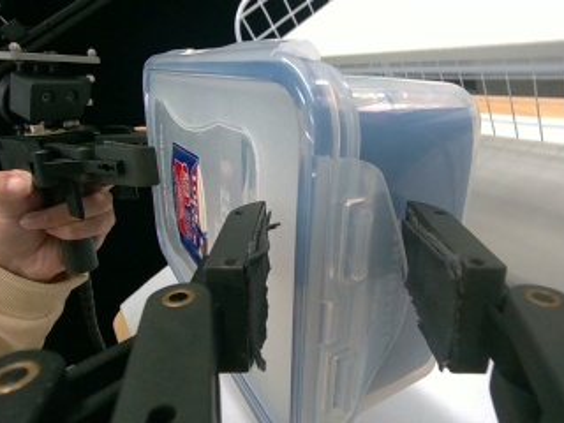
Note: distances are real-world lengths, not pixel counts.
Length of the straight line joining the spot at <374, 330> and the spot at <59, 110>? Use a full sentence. The spot at <374, 330> and the spot at <59, 110> are 290 mm apart.
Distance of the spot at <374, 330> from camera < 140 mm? yes
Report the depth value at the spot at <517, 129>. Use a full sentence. The depth of the spot at <517, 129> is 378 mm.
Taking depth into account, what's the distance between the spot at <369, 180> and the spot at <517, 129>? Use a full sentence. From the spot at <369, 180> to the spot at <517, 129> it is 377 mm.
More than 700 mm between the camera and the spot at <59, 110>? no
